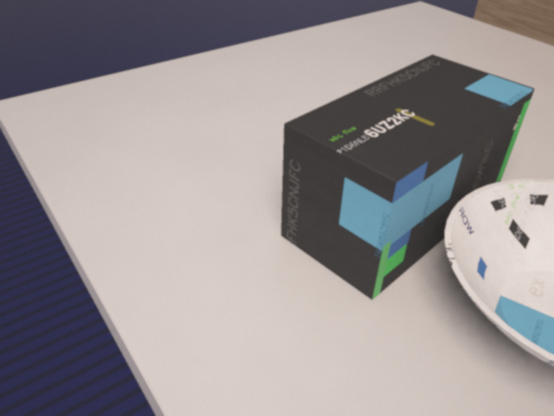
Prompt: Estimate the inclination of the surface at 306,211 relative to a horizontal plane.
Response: 90 deg

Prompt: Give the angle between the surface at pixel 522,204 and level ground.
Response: 50 deg

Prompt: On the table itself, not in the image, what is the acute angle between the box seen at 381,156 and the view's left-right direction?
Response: 44 deg

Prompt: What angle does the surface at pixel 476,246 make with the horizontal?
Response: 47 deg

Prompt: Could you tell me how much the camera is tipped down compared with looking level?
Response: 39 deg

